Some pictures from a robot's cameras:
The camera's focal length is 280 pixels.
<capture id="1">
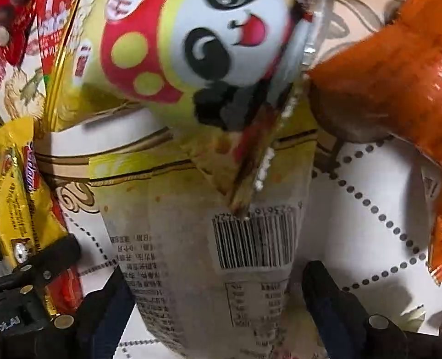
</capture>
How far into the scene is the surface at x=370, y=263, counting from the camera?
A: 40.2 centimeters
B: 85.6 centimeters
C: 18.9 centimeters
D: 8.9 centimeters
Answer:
D: 8.9 centimeters
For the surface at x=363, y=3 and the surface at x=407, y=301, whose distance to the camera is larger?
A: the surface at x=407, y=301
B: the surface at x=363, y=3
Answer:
A: the surface at x=407, y=301
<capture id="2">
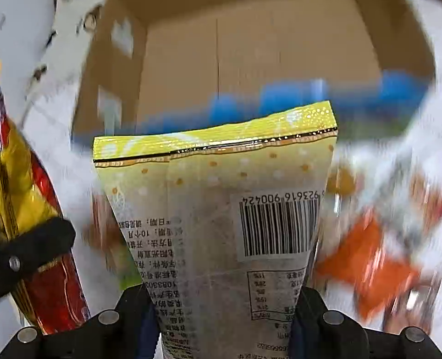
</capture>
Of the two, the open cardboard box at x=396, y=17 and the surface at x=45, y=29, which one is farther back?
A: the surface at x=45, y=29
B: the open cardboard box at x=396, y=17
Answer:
A: the surface at x=45, y=29
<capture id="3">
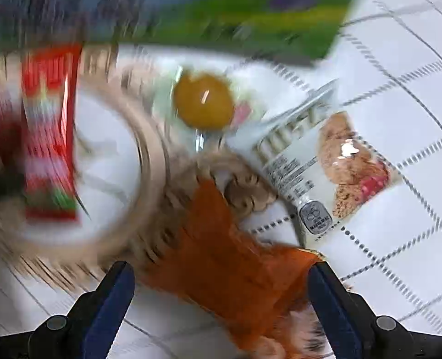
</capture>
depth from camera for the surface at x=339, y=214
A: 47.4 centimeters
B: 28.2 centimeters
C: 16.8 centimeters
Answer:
C: 16.8 centimeters
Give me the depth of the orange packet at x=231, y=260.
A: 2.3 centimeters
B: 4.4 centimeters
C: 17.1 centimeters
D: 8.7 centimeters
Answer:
C: 17.1 centimeters
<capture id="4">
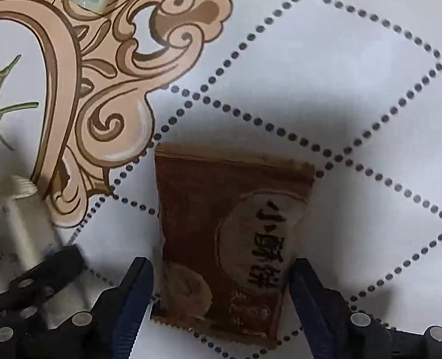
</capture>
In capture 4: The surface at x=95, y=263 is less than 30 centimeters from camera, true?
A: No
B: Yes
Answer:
B: Yes
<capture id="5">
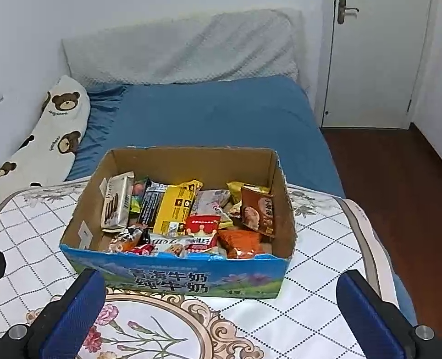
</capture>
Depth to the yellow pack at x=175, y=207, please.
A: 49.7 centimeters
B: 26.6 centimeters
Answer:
A: 49.7 centimeters
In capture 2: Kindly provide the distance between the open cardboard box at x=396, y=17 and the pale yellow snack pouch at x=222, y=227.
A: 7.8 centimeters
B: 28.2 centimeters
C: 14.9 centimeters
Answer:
B: 28.2 centimeters
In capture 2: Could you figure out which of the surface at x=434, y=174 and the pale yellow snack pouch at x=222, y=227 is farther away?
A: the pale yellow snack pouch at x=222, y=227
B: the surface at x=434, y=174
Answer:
B: the surface at x=434, y=174
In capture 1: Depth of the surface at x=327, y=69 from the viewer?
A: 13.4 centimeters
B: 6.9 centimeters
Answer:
B: 6.9 centimeters
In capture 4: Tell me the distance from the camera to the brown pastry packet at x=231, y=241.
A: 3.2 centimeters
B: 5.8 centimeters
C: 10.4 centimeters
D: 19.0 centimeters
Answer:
C: 10.4 centimeters
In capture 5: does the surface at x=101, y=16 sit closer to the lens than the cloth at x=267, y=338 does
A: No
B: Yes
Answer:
A: No
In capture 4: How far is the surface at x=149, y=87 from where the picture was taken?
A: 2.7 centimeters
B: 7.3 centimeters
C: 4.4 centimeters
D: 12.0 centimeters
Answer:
D: 12.0 centimeters
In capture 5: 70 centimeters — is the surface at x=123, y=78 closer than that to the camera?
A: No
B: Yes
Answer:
A: No
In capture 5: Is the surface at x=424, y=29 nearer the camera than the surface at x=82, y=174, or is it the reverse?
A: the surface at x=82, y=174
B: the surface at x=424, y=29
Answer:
A: the surface at x=82, y=174
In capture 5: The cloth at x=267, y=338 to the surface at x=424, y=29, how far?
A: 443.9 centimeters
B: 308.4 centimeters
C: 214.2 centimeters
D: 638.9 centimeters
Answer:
C: 214.2 centimeters
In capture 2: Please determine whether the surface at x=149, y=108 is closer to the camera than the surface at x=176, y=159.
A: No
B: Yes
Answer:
A: No
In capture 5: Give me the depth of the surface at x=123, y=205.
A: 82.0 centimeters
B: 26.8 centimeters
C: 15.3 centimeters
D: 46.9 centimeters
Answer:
D: 46.9 centimeters
